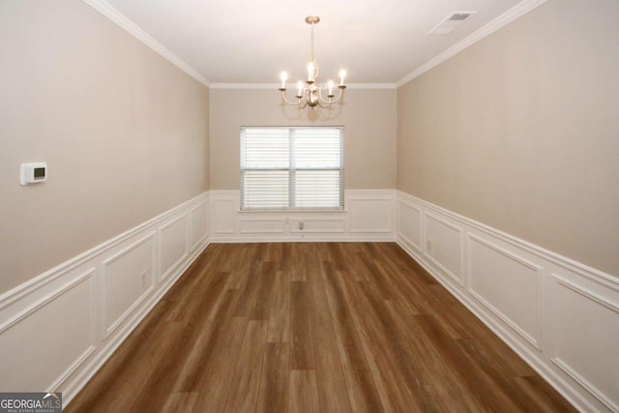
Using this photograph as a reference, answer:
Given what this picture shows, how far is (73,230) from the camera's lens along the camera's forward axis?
2189 millimetres

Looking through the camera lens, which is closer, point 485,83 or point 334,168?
point 485,83

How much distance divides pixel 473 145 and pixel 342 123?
2.83 m

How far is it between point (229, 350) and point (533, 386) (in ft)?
6.98

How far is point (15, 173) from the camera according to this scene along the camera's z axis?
1733 millimetres

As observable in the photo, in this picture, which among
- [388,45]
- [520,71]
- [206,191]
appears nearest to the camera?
[520,71]

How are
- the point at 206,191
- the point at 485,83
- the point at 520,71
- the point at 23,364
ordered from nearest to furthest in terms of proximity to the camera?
the point at 23,364 → the point at 520,71 → the point at 485,83 → the point at 206,191

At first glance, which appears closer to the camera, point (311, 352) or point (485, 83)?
point (311, 352)

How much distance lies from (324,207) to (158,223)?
3073 mm

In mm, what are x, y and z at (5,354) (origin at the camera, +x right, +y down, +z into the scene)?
(-1475, 718, 1663)

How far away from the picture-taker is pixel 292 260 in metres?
4.98

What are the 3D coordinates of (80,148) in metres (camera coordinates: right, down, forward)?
(-1.50, -0.38, 2.26)

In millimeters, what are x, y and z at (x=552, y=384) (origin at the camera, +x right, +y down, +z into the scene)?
(1602, 1172, 2258)

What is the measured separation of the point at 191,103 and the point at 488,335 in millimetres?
4425

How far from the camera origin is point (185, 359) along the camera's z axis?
8.32 feet

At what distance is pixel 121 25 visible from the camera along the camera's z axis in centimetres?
278

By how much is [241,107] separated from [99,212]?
3.69 m

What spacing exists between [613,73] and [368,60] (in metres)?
2.80

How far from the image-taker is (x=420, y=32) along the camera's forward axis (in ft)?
10.7

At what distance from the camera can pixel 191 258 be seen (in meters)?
4.90

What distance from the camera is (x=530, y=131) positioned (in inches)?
98.7

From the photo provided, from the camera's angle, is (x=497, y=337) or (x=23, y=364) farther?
(x=497, y=337)

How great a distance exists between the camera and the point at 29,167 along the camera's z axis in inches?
70.4
